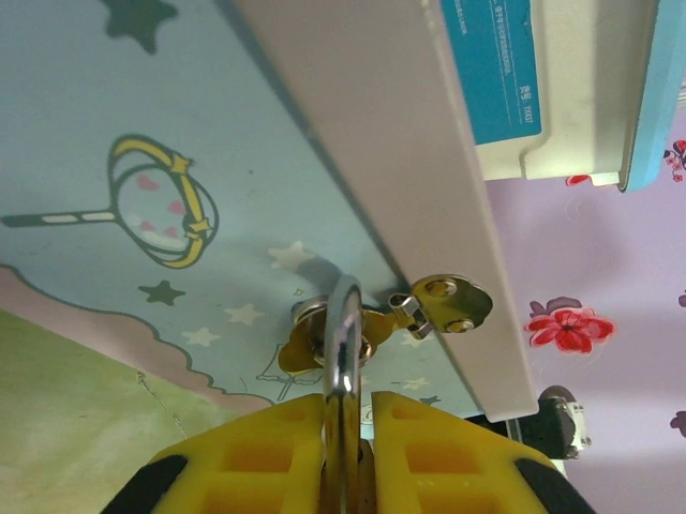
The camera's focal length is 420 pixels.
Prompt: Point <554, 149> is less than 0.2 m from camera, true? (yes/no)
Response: No.

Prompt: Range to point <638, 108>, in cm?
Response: Around 22.6 cm.

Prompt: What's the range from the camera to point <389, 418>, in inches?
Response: Around 3.0 in.

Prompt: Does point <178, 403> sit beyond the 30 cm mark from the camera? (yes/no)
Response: No.

